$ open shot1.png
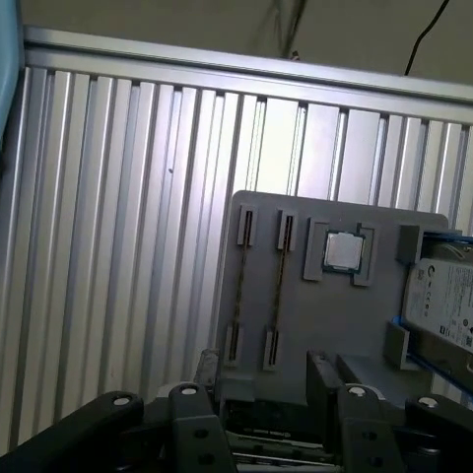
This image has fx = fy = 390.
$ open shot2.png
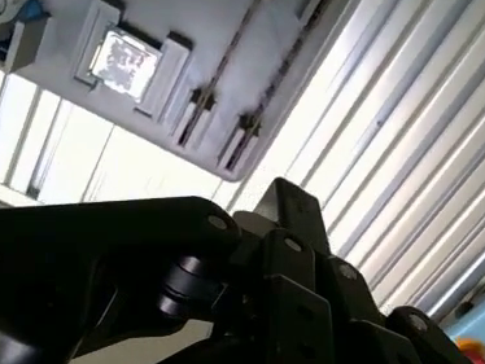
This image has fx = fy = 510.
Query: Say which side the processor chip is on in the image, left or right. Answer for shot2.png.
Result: left
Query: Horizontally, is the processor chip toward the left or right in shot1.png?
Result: right
